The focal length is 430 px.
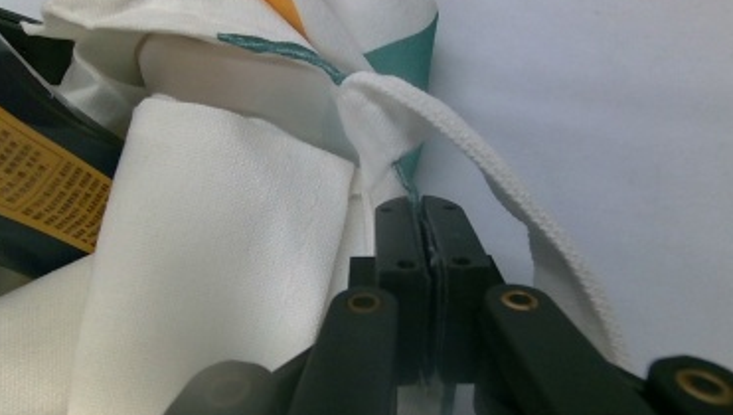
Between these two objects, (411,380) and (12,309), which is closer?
(411,380)

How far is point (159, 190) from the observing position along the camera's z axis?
112mm

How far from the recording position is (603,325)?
6.9 centimetres

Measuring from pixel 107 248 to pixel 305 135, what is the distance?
0.202ft

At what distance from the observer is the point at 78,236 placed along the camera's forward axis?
12.6cm

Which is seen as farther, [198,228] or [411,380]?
[198,228]

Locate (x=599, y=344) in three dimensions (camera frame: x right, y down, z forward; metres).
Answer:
(0.040, 0.023, 0.072)

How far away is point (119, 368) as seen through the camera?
0.108 metres

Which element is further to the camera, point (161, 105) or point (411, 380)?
point (161, 105)

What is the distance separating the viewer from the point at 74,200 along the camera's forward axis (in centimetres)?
12.2

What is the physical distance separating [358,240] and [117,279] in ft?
0.206

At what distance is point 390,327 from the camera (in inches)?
2.55

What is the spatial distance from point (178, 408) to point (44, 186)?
0.091 meters

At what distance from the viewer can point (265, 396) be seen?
55 millimetres

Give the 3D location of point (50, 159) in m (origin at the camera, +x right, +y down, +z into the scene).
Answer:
(-0.083, -0.013, 0.114)

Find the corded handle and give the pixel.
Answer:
(520, 192)

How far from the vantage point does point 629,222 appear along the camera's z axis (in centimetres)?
14.3

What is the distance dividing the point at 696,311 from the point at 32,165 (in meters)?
0.189
